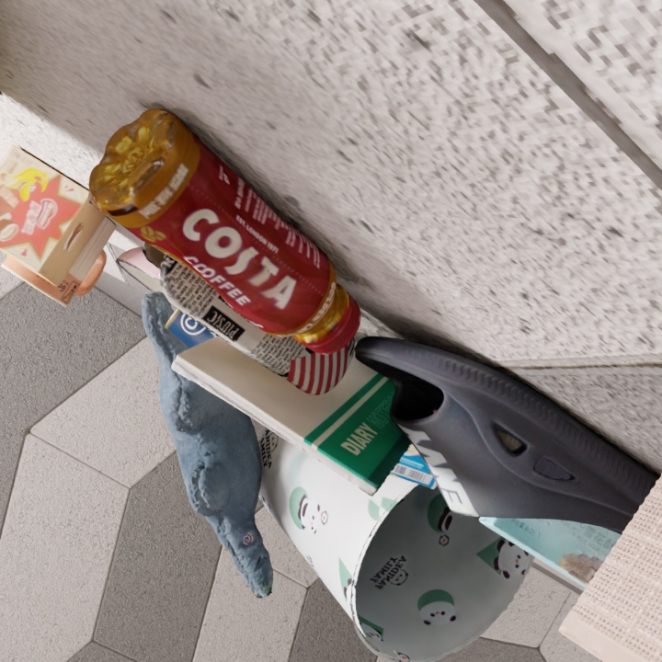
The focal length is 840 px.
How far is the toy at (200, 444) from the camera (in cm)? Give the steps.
Endpoints: (164, 295), (256, 597)
Physical span ≈ 34.6 cm
Span in the image = √((256 − 164)² + (597 − 295)²) = 316 px
Distance from the camera = focal length × physical span ÷ span in the image = 840 × 34.6 ÷ 316 = 92.0 cm
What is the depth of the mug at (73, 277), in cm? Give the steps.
Endpoints: (3, 268), (113, 225)
Physical span ≈ 13.1 cm
Span in the image = √((113 − 3)² + (268 − 225)²) = 118 px
Distance from the camera = focal length × physical span ÷ span in the image = 840 × 13.1 ÷ 118 = 93.3 cm
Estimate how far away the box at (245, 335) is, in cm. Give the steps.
Endpoints: (145, 257), (358, 312)
Physical span ≈ 13.9 cm
Span in the image = √((358 − 145)² + (312 − 257)²) = 220 px
Distance from the camera = focal length × physical span ÷ span in the image = 840 × 13.9 ÷ 220 = 53.1 cm
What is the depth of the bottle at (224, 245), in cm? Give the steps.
Endpoints: (111, 136), (339, 350)
Physical span ≈ 16.7 cm
Span in the image = √((339 − 111)² + (350 − 136)²) = 313 px
Distance from the camera = focal length × physical span ÷ span in the image = 840 × 16.7 ÷ 313 = 44.8 cm
